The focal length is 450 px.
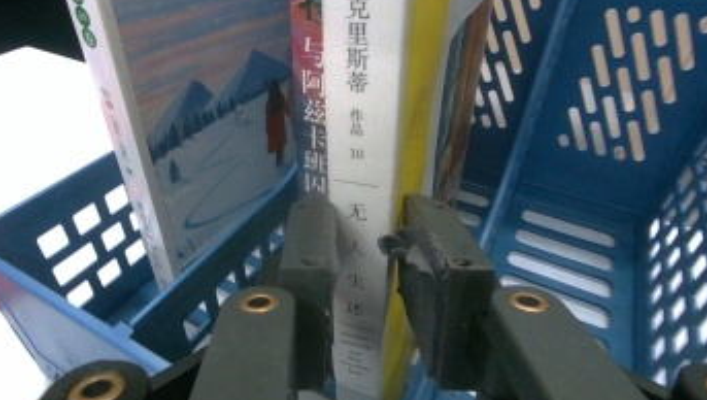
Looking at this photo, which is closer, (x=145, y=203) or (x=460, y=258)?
(x=460, y=258)

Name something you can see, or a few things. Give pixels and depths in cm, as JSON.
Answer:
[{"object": "neighbour", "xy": [306, 106], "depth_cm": 15.0}, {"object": "yellow book", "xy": [374, 209], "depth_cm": 9.2}]

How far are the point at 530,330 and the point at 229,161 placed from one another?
0.189m

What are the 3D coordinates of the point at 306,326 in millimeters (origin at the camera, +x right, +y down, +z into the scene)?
(-8, 21, 75)

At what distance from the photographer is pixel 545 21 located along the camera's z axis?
261 millimetres

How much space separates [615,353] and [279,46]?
9.11 inches

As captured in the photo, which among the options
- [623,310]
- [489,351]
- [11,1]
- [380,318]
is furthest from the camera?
[11,1]

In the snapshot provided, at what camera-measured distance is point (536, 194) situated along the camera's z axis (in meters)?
0.323

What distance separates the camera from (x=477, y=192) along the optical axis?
33.3 centimetres

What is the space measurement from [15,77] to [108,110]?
0.410 metres

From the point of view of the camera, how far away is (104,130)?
383mm

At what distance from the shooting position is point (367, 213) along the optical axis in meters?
0.093

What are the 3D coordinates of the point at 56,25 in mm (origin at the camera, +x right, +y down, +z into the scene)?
(-860, -506, 1238)

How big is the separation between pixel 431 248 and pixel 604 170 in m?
0.260

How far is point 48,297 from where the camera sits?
13.5cm

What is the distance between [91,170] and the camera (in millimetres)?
192

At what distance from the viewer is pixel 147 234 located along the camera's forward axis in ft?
0.677

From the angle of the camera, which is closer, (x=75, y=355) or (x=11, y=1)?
(x=75, y=355)
